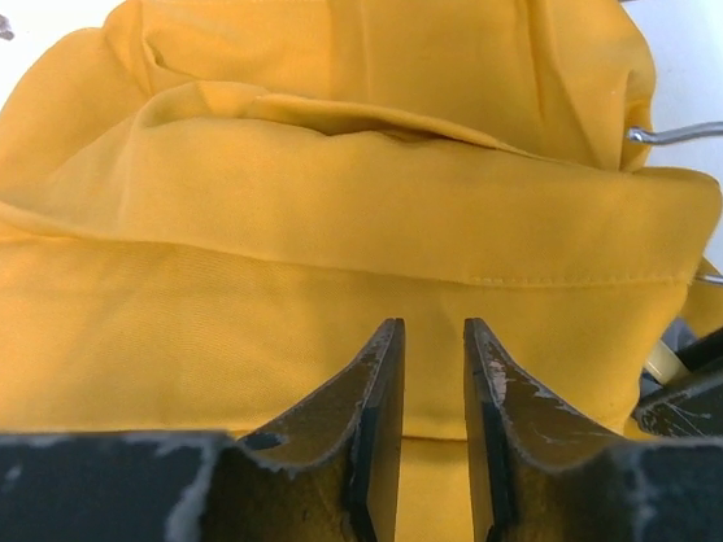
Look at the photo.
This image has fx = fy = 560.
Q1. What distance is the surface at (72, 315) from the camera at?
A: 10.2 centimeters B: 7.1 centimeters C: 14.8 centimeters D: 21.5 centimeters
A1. D

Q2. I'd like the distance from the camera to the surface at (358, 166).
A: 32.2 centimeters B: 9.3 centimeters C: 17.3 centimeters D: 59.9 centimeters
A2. C

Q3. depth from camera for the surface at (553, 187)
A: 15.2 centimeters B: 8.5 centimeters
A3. A

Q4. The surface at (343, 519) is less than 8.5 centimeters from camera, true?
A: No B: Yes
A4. B

